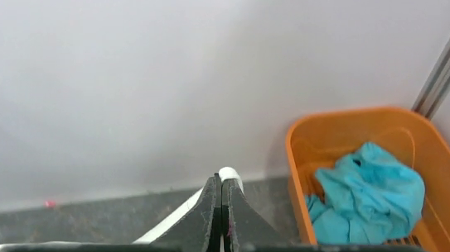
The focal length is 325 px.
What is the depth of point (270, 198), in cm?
69.4
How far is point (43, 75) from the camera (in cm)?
47.0
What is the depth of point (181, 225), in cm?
9.0
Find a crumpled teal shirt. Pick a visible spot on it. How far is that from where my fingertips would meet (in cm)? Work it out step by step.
Where the fingertips would meet: at (222, 184), depth ~ 14.9 cm
Crumpled teal shirt: at (369, 193), depth ~ 57.5 cm
Ahead = object depth - fingertip depth = 57.5 - 14.9 = 42.6 cm
Right of the fingertips ~ 25.7 cm
Down from the fingertips ~ 7.5 cm
Distance = sqrt(ahead**2 + right**2 + down**2) = sqrt(42.6**2 + 25.7**2 + 7.5**2) = 50.3 cm
